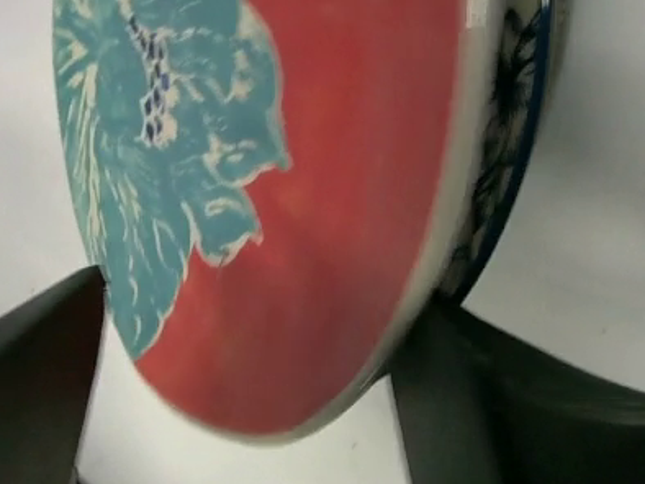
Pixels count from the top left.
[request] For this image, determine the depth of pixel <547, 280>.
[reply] 0.190 m
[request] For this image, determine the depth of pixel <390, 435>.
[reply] 0.245 m
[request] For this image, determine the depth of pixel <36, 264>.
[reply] 0.465 m
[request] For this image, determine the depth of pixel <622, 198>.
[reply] 0.171 m
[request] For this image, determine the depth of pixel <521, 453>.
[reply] 0.071 m
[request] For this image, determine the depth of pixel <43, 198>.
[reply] 0.426 m
